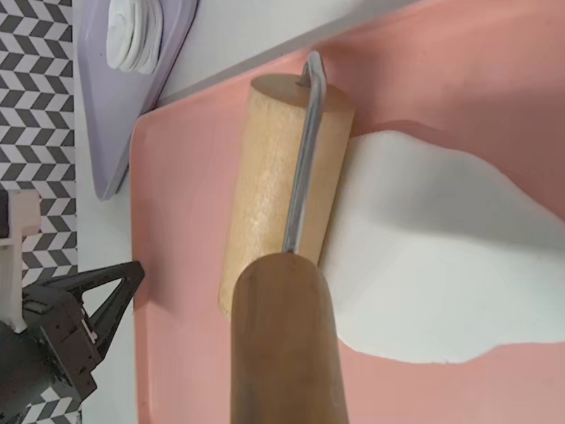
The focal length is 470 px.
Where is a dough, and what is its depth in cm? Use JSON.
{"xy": [456, 270], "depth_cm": 14.8}
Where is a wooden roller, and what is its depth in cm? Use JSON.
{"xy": [278, 101], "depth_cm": 16.9}
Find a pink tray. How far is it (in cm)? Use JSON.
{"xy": [503, 68], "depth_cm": 13.8}
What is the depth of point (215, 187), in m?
0.291
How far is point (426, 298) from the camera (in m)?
0.158
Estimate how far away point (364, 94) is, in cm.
18.6
